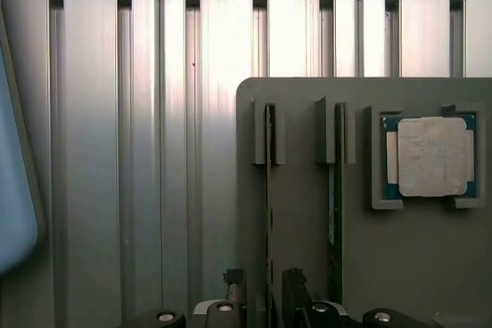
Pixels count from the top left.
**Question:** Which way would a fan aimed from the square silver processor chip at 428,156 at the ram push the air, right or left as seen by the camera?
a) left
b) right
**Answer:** a)

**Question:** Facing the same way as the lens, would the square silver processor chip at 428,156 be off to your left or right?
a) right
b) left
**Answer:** a)

